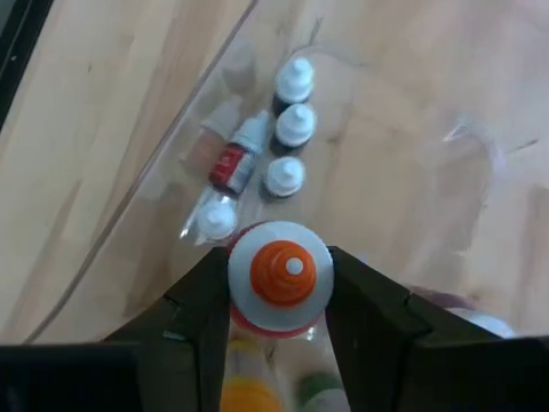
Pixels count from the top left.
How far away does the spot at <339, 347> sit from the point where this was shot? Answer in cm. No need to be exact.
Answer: 10cm
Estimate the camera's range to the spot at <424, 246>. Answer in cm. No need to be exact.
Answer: 22cm
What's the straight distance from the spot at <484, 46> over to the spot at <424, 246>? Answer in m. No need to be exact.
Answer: 0.13m
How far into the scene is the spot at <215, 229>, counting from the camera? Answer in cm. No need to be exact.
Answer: 16cm
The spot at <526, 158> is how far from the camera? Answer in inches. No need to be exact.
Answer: 9in
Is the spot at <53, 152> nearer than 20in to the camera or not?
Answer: Yes
